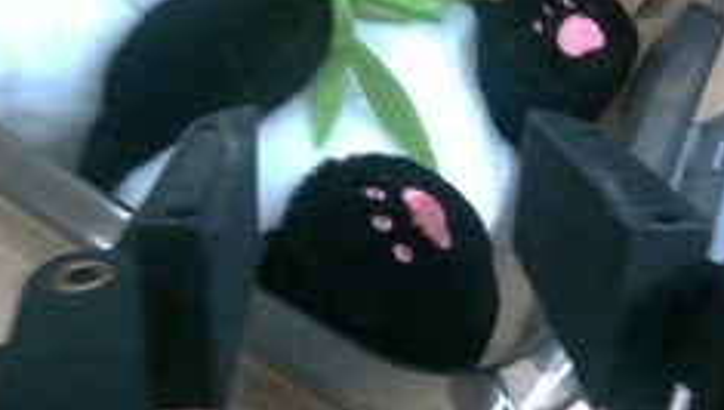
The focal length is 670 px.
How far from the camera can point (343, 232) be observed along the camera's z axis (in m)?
0.117

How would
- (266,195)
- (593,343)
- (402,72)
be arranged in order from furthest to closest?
(402,72), (266,195), (593,343)

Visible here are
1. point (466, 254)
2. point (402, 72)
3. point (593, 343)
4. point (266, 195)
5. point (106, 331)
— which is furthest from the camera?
point (402, 72)

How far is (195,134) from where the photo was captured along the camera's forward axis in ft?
0.309

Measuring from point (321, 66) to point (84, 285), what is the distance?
0.312ft

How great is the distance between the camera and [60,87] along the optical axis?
0.149m

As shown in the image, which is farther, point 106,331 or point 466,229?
point 466,229

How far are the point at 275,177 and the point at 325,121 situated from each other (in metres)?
0.018

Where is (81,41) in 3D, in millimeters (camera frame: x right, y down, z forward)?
(-64, -37, 148)

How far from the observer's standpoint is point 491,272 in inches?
4.71

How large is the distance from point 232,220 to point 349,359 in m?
0.036

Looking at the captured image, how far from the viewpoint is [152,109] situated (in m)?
0.147

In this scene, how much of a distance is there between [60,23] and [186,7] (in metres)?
0.029

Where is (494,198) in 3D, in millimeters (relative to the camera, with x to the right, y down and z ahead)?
(33, -2, 171)

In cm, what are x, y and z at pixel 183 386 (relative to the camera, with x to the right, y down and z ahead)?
(-2.1, 2.1, 7.8)

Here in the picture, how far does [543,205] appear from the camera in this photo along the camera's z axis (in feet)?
0.316

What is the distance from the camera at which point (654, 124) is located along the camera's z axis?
154 millimetres

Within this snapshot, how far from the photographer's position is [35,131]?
152mm

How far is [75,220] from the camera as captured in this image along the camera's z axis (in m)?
0.113

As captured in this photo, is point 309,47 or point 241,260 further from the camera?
point 309,47

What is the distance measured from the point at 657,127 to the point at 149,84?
0.379 ft

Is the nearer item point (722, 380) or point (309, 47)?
point (722, 380)

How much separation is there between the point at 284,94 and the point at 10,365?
0.100m
